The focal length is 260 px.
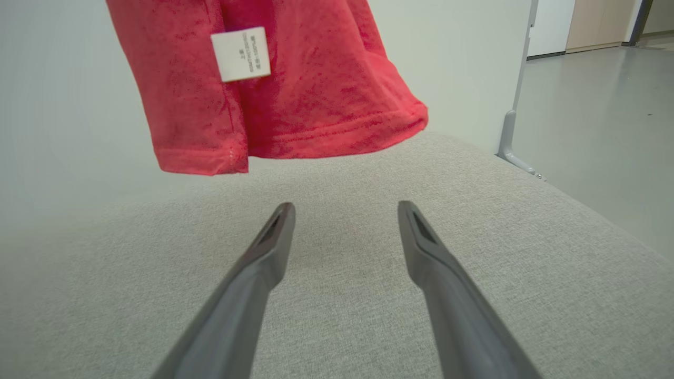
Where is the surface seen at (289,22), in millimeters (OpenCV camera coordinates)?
(-26, -90, 139)

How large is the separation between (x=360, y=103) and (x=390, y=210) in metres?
0.190

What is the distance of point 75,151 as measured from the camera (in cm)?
66.7

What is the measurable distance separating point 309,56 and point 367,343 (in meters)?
0.196

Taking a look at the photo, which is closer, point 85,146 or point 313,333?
point 313,333

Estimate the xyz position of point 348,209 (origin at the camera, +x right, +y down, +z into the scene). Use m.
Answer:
(0.015, 0.024, 0.315)

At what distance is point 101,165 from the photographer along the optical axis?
69.8cm

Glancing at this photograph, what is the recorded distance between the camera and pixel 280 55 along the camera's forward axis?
14.6 centimetres

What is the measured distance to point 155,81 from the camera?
15.6 cm

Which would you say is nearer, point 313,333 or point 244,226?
point 313,333

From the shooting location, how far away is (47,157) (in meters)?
0.656

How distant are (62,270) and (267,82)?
345 mm

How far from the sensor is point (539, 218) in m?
0.273

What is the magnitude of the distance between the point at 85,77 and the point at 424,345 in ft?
2.852

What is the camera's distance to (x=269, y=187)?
1.265ft

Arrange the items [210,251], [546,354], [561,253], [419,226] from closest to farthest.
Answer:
[419,226] → [546,354] → [561,253] → [210,251]

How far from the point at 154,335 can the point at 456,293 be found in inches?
9.80

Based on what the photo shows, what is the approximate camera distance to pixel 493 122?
2.929ft

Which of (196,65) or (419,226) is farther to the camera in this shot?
(196,65)

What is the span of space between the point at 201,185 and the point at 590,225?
0.513 m

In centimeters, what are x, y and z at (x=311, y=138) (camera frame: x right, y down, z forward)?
(-1.4, -2.9, 15.0)

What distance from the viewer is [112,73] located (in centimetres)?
60.3

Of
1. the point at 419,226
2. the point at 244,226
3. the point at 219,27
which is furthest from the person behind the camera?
the point at 244,226
